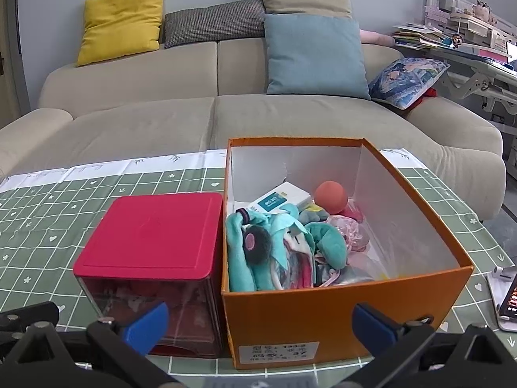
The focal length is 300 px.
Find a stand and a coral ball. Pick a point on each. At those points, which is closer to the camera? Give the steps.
Stand: pixel (498, 280), depth ≈ 32.3 cm
Coral ball: pixel (330, 196), depth ≈ 42.4 cm
Compare the depths: 32.3 < 42.4
Answer: stand
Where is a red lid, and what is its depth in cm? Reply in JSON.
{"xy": [147, 237], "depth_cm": 23.3}
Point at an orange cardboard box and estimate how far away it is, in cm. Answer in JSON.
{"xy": [306, 325], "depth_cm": 21.8}
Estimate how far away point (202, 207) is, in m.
0.266
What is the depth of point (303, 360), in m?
0.254
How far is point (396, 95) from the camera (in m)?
0.982
